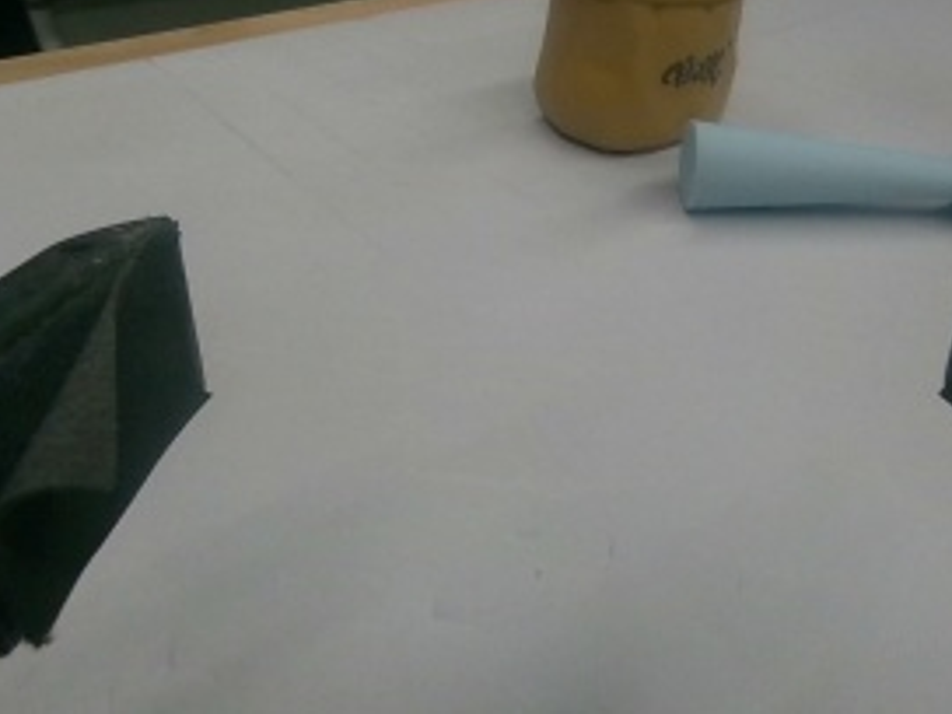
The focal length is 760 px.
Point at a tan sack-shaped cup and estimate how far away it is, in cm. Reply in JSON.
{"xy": [635, 68], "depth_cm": 28.1}
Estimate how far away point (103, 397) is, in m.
0.07
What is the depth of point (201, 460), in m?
0.17
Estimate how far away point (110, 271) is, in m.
0.07
